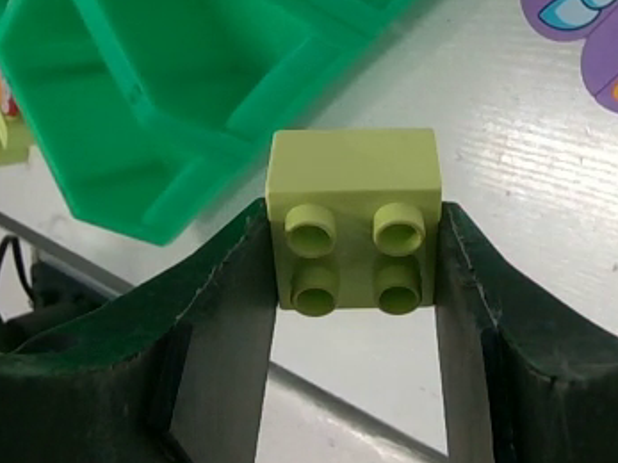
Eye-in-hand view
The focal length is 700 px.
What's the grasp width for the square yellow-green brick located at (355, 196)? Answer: Just about 3.1cm.
